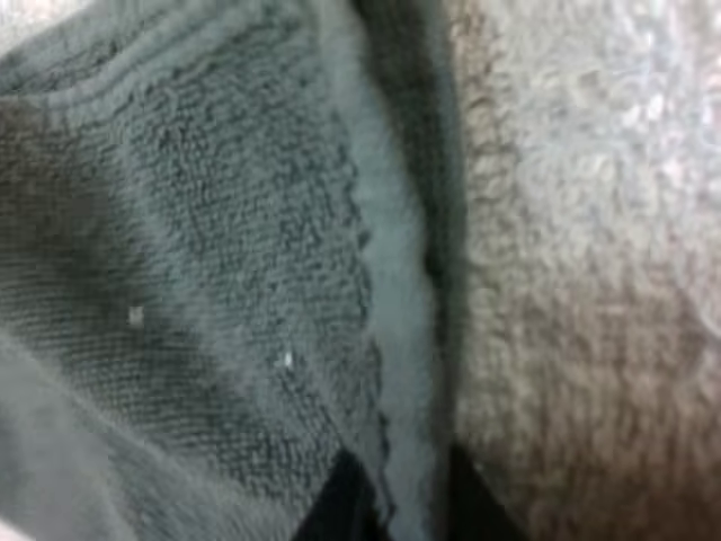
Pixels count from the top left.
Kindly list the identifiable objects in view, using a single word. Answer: Cloth
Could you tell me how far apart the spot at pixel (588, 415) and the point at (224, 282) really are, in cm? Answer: About 7.6 cm apart.
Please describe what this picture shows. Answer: The picture is a slightly blurry close-up of a grey-green textured cloth with a hemmed edge, lying on a lighter, brownish textured surface, with dark tips visible at the bottom.
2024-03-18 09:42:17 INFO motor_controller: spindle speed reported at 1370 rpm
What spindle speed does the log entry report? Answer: The log entry reports a spindle speed of 1370 rpm.
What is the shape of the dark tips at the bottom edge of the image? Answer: Pointed and roughly triangular
